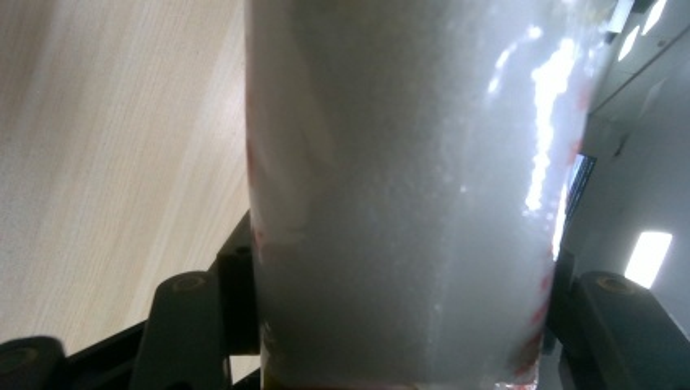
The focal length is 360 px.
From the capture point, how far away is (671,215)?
2814mm

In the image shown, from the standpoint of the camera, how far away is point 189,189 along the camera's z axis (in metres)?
0.233

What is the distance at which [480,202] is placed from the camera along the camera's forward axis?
0.186 feet

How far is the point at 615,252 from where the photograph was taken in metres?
3.091

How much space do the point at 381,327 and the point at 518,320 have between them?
0.084 ft

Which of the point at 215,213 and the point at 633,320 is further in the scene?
the point at 215,213

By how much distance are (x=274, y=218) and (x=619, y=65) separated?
14.759 feet

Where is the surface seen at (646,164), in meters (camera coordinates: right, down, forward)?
(2.654, -0.263, 3.080)

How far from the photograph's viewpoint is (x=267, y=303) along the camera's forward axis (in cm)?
6.8

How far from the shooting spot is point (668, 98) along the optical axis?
10.110ft

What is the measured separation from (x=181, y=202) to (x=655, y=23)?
14.799 ft

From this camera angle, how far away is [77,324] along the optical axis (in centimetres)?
19.5

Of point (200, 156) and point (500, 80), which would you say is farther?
point (200, 156)

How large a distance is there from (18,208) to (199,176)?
0.324 feet

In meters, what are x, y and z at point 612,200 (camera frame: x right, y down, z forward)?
(2.499, 0.055, 3.269)

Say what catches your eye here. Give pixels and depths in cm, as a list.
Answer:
- bag (399, 163): 5.4 cm

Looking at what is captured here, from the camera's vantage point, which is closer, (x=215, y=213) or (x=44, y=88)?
(x=44, y=88)

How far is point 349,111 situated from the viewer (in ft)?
0.172
